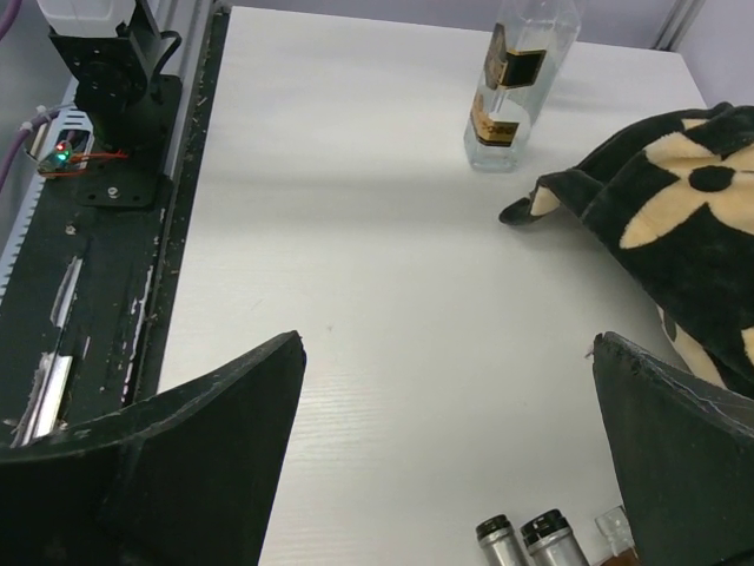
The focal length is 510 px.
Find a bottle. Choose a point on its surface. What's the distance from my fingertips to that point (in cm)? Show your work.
Where the fingertips would meet: pixel (446, 342), depth ≈ 15.0 cm
Bottle: pixel (536, 30), depth ≈ 47.1 cm
Ahead = object depth - fingertip depth = 47.1 - 15.0 = 32.1 cm
Right of the fingertips ≈ 8.0 cm
Down from the fingertips ≈ -25.3 cm
Distance = sqrt(ahead^2 + right^2 + down^2) = sqrt(32.1^2 + 8.0^2 + (-25.3)^2) = 41.6 cm
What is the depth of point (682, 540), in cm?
9.1
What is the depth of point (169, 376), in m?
0.44
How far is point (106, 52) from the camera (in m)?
0.44
